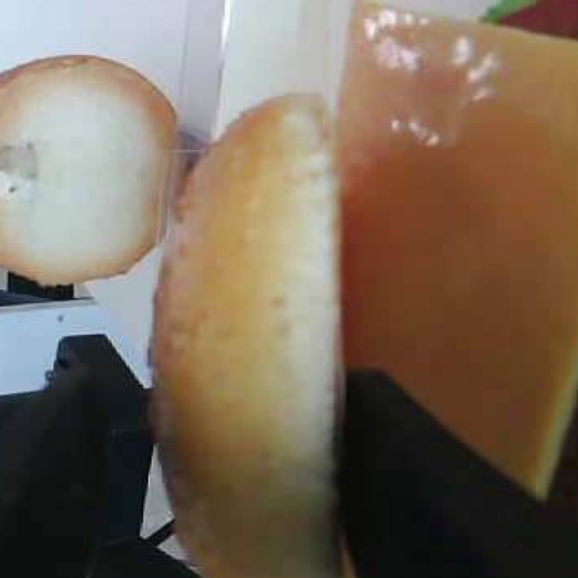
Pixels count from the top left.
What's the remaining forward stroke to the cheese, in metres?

0.024m

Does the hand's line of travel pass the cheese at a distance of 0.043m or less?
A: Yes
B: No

B

